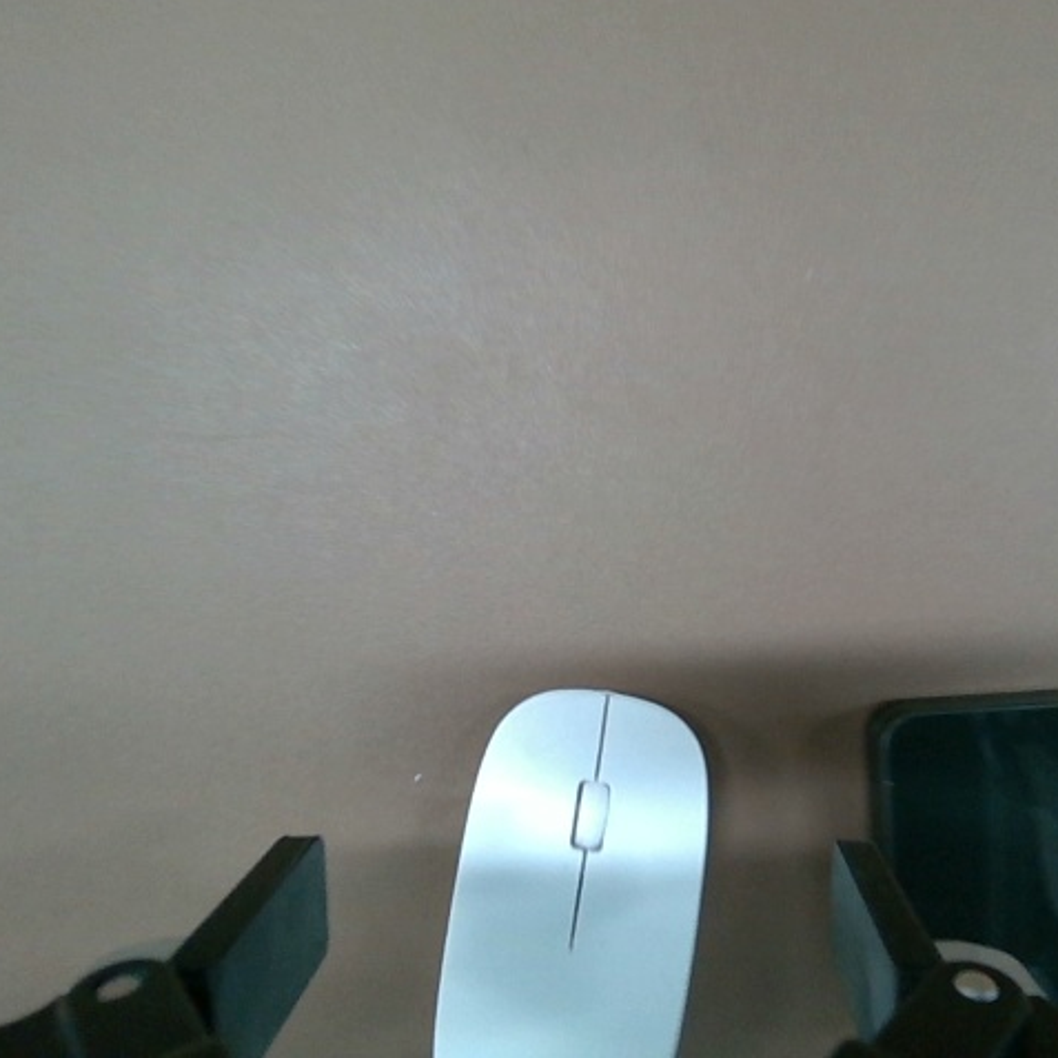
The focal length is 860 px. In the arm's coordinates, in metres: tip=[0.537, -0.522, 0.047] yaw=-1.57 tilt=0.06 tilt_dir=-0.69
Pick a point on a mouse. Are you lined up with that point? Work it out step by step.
Mouse: at (575, 903)
Spot straight below the gripper: (584, 799)
Gap right in the picture ≈ -0.003 m
Gap up in the picture ≈ -0.023 m
Picture right, in the arm's axes = (cos(yaw), sin(yaw)) = (cos(-1.57), sin(-1.57)) = (0.001, -1.000)
Picture up, in the arm's axes = (-sin(yaw), cos(yaw)) = (1.000, 0.001)
Move = gap right × picture right + gap up × picture up = -0.003 × (0.001, -1.000) + (-0.023) × (1.000, 0.001) = (-0.023, 0.003) m
Target = tip + move = (0.537, -0.522) + (-0.023, 0.003) = (0.514, -0.519) m
Distance to move = √((-0.023)² + 0.003²) = 0.023 m
Lined up (within 0.02 m)? 0.023 ≥ 0.02, so no
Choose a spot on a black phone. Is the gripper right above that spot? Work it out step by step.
Black phone: at (1019, 801)
Spot straight below the gripper: (584, 799)
Gap right in the picture ≈ 0.105 m
Gap up in the picture ≈ -0.006 m
Picture right, in the arm's axes = (cos(yaw), sin(yaw)) = (cos(-1.57), sin(-1.57)) = (0.001, -1.000)
Picture up, in the arm's axes = (-sin(yaw), cos(yaw)) = (1.000, 0.001)
Move = gap right × picture right + gap up × picture up = 0.105 × (0.001, -1.000) + (-0.006) × (1.000, 0.001) = (-0.006, -0.105) m
Target = tip + move = (0.537, -0.522) + (-0.006, -0.105) = (0.531, -0.627) m
Distance to move = √((-0.006)² + (-0.105)²) = 0.105 m
Lined up (within 0.02 m)? 0.105 ≥ 0.02, so no
